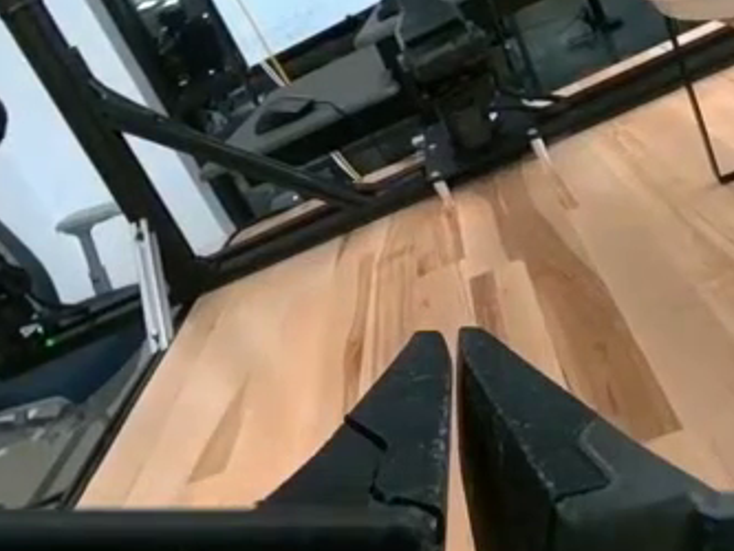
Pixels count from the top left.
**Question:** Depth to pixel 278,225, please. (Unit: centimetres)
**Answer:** 85.9 cm

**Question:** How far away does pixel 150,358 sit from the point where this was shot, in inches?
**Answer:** 28.3 in

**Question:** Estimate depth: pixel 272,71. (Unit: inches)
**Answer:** 129.0 in

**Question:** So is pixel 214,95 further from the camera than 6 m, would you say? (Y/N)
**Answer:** N

